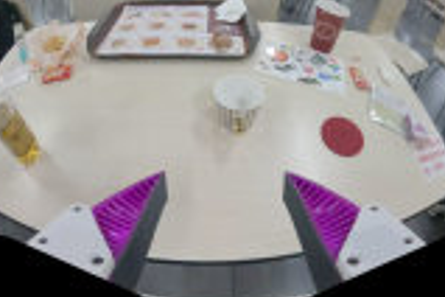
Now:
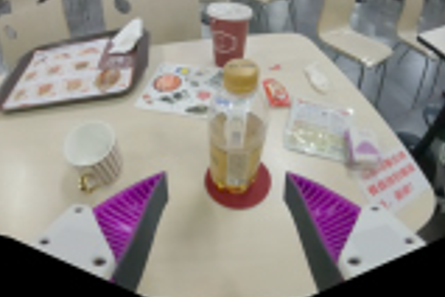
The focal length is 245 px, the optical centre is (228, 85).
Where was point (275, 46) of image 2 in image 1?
[352, 41]
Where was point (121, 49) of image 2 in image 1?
[227, 18]
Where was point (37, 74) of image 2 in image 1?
[136, 27]
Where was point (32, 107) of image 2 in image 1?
[137, 57]
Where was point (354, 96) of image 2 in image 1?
[409, 93]
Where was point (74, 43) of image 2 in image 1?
[170, 5]
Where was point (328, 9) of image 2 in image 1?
[380, 16]
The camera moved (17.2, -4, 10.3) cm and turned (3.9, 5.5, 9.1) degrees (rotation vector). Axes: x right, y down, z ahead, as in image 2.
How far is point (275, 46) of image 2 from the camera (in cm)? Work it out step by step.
Match in image 1: (352, 41)
Lens distortion: too large to triangulate
Depth by eye ~ 62.0 cm
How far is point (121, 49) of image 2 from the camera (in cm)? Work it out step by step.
Match in image 1: (227, 18)
Lens distortion: too large to triangulate
Depth by eye ~ 56.1 cm
